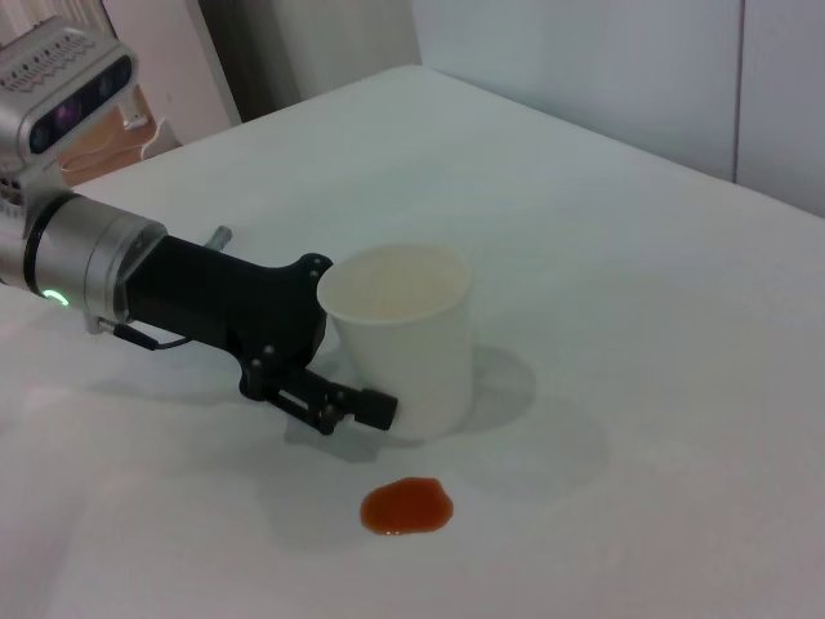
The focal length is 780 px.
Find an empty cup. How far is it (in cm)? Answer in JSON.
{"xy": [398, 330], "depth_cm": 34.8}
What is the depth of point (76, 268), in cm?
36.3
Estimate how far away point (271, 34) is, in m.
1.841
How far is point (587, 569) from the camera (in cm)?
32.4
